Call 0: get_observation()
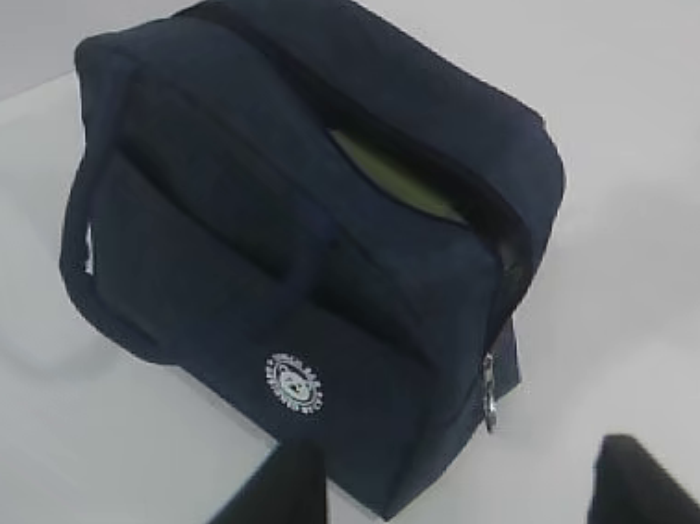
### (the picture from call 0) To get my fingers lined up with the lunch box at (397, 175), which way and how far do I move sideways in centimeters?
left 2.4

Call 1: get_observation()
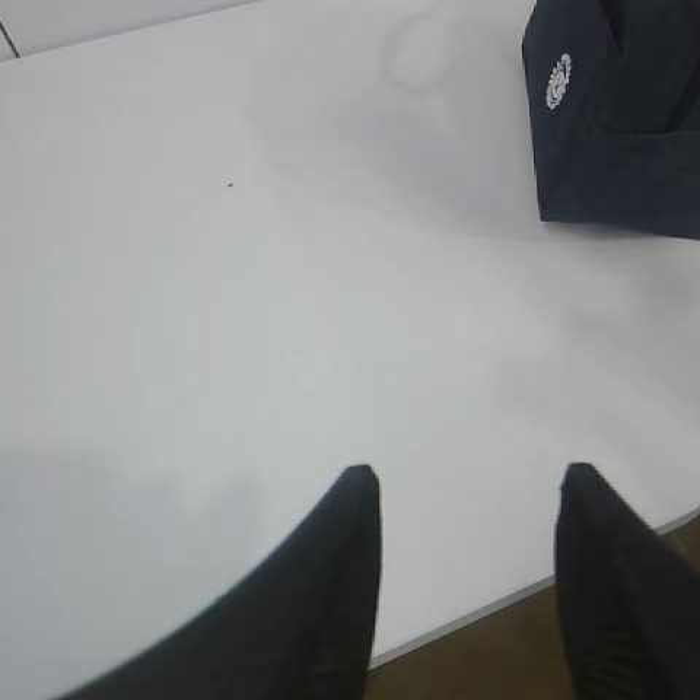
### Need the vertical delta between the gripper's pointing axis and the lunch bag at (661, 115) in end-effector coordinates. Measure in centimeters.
up 3.8

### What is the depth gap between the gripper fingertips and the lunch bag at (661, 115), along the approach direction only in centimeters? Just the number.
32.0

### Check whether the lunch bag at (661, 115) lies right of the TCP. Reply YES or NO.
YES

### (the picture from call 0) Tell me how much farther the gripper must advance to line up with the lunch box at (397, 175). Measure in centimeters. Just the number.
27.8

